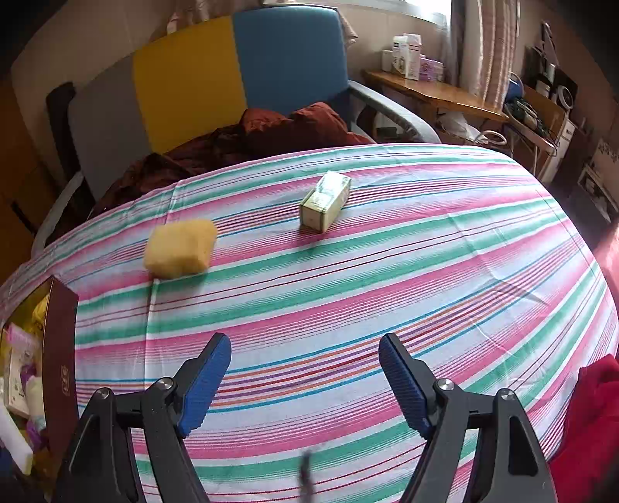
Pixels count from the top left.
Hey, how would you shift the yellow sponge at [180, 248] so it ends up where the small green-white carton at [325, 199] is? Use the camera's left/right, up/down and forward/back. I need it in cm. 14.3 cm right / 5.3 cm up / 3.5 cm forward.
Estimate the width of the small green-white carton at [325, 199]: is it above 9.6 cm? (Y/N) N.
